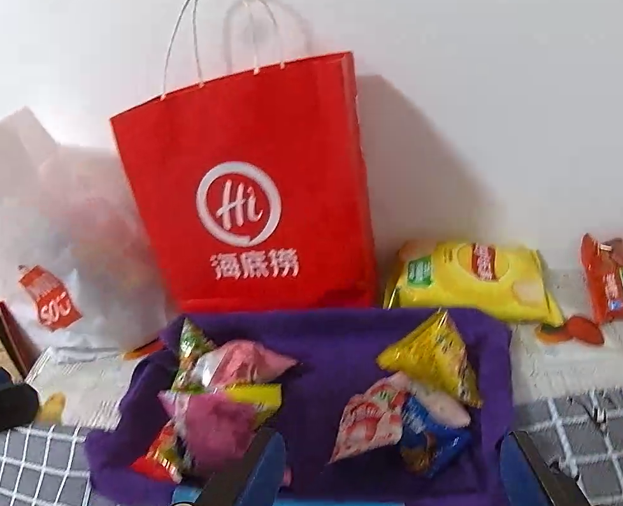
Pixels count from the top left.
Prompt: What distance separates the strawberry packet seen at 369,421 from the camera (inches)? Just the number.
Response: 10.3

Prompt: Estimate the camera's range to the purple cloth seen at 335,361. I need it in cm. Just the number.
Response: 36.8

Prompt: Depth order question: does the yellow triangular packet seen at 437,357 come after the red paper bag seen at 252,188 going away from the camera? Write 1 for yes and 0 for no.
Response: 0

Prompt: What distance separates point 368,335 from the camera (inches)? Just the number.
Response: 14.9

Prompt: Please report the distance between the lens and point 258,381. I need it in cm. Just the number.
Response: 32.1

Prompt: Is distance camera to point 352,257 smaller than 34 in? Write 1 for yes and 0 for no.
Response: 1

